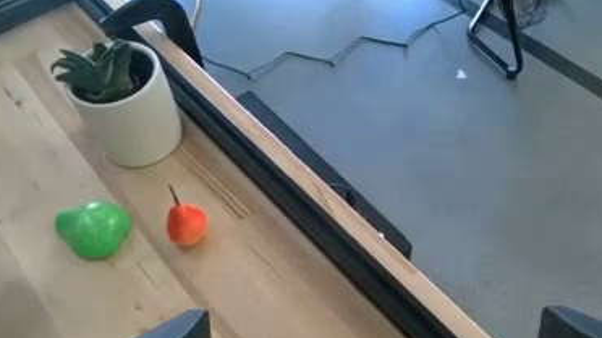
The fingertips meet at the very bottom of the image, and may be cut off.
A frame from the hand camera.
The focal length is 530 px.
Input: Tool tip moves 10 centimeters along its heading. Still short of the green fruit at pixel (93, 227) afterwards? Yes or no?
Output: yes
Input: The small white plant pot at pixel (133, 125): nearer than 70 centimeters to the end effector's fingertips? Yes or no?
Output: yes
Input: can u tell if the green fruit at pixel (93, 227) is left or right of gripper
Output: left
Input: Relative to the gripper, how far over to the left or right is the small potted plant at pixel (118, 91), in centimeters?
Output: left: 18.2 centimeters
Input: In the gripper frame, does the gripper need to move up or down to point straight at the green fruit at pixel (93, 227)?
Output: down
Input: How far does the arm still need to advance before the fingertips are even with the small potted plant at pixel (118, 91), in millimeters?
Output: about 328 millimeters
